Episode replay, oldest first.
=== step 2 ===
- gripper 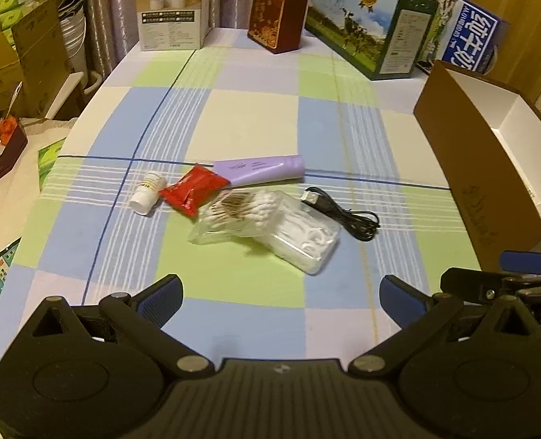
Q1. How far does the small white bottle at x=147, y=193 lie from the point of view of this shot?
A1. 309 millimetres

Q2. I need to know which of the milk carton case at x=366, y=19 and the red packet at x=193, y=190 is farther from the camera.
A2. the milk carton case

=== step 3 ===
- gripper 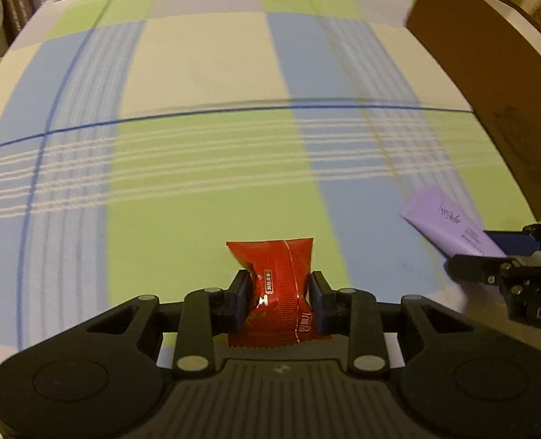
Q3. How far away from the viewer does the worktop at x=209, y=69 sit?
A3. 251 millimetres

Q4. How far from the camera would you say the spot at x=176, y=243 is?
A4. 180 millimetres

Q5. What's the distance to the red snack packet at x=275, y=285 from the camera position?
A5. 143 millimetres

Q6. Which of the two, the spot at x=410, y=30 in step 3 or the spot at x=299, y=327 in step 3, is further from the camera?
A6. the spot at x=410, y=30 in step 3

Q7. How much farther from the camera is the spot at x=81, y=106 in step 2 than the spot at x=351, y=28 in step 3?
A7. 806 millimetres

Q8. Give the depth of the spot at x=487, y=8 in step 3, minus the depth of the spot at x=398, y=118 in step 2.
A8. -268 millimetres

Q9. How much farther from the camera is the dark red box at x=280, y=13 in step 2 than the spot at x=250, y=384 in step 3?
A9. 421 millimetres

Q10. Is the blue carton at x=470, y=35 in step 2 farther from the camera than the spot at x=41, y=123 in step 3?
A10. yes

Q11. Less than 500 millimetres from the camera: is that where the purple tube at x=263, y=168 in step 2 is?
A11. yes

